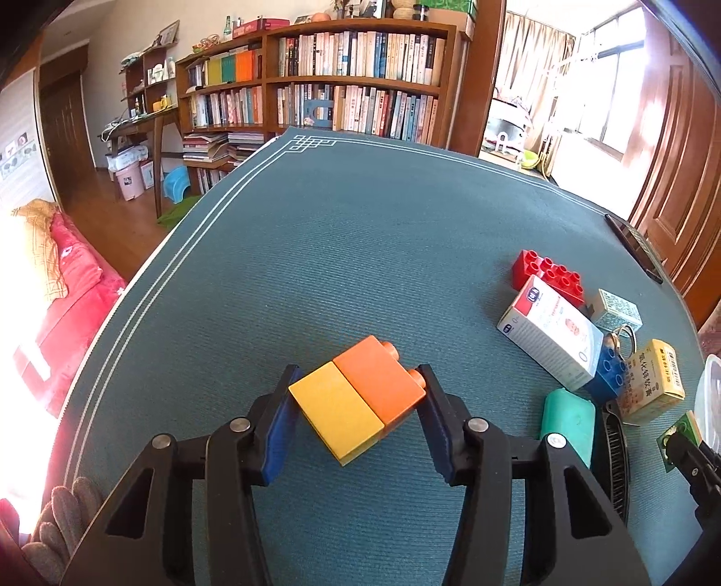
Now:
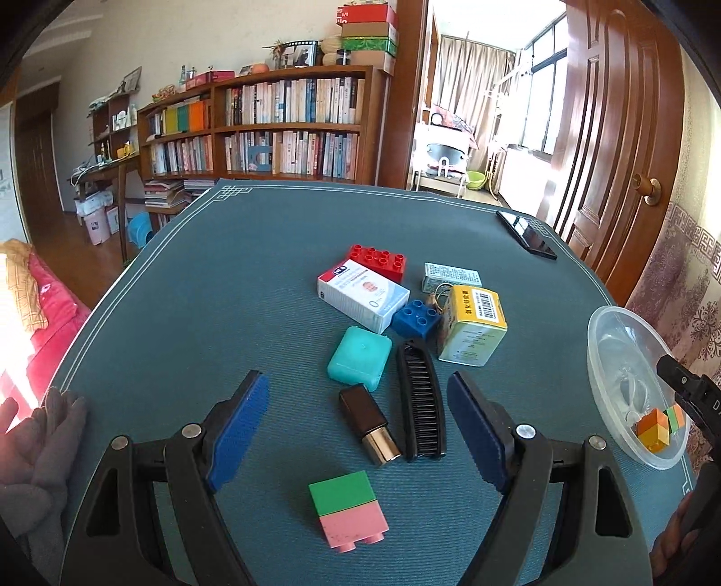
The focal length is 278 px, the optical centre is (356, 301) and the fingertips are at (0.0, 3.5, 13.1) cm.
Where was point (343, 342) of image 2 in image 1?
[554, 412]
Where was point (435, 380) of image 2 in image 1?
[625, 456]
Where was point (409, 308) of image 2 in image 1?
[606, 360]
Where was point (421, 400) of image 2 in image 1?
[617, 482]
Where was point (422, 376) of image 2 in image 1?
[617, 452]
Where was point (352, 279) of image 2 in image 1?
[552, 312]
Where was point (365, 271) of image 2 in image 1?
[559, 299]
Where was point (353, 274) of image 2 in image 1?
[550, 303]
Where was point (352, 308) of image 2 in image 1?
[552, 357]
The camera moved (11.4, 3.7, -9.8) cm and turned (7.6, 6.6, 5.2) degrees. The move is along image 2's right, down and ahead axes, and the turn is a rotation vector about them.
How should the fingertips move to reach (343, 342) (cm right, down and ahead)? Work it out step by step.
Same point in image 1: (554, 412)
Lens distortion: too large to triangulate
Depth ≈ 21.4 cm
Right of the camera = (x - centre x) × depth / focal length = (343 - 356) × 21.4 / 278 = -1.0 cm
Down from the camera = (y - centre y) × depth / focal length = (342 - 301) × 21.4 / 278 = 3.2 cm
From the fingertips = (right, down, depth) - fingertips = (-1.0, 3.2, 21.4) - (0.0, 3.5, 13.1) = (-1.0, -0.3, 8.3) cm
Between the fingers? no
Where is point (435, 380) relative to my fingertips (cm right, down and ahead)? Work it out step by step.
Same point in image 1: (625, 456)
Lens distortion: too large to triangulate
Depth ≈ 19.3 cm
Right of the camera ≈ 5.9 cm
Down from the camera ≈ 5.9 cm
From the fingertips = (right, down, depth) - fingertips = (5.9, 5.9, 19.3) - (0.0, 3.5, 13.1) = (5.9, 2.4, 6.2) cm
Between the fingers? no
